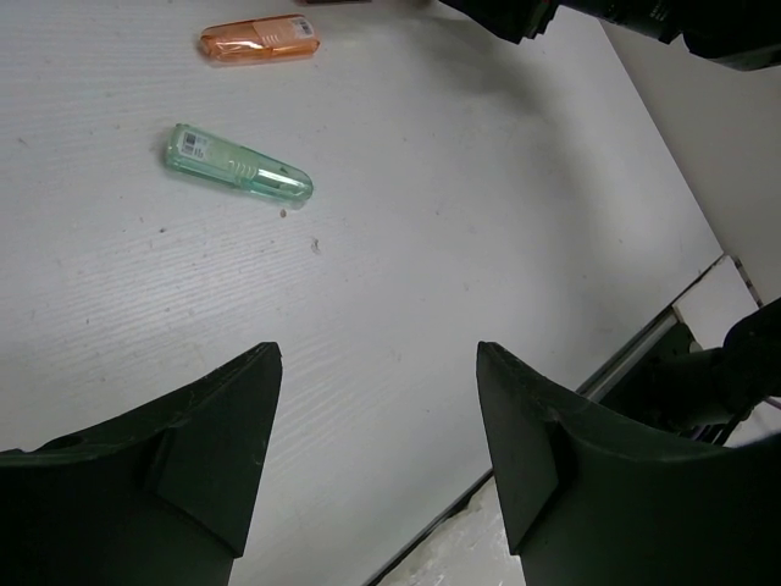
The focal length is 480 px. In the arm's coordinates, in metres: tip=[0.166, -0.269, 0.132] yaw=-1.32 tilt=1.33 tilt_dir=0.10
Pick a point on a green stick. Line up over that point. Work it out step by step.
Green stick: at (238, 169)
Going straight down, the gripper lands at: (257, 412)
Error right in the image ≈ -0.030 m
Error up in the image ≈ 0.132 m
Image right, in the arm's axes = (cos(yaw), sin(yaw)) = (cos(-1.32), sin(-1.32)) = (0.248, -0.969)
Image up, in the arm's axes = (-sin(yaw), cos(yaw)) = (0.969, 0.248)
Move = error right × image right + error up × image up = -0.030 × (0.248, -0.969) + 0.132 × (0.969, 0.248) = (0.120, 0.062) m
New position = tip + move = (0.166, -0.269) + (0.120, 0.062) = (0.286, -0.207) m
Distance to move = √(0.120² + 0.062²) = 0.135 m
Lined up before the move (within 0.02 m)? 0.135 ≥ 0.02, so no
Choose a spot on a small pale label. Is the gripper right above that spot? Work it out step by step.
Small pale label: at (193, 147)
Going straight down, the gripper lands at: (257, 412)
Error right in the image ≈ -0.055 m
Error up in the image ≈ 0.135 m
Image right, in the arm's axes = (cos(yaw), sin(yaw)) = (cos(-1.32), sin(-1.32)) = (0.248, -0.969)
Image up, in the arm's axes = (-sin(yaw), cos(yaw)) = (0.969, 0.248)
Move = error right × image right + error up × image up = -0.055 × (0.248, -0.969) + 0.135 × (0.969, 0.248) = (0.117, 0.087) m
New position = tip + move = (0.166, -0.269) + (0.117, 0.087) = (0.283, -0.182) m
Distance to move = √(0.117² + 0.087²) = 0.146 m
Lined up (within 0.02 m)? 0.146 ≥ 0.02, so no
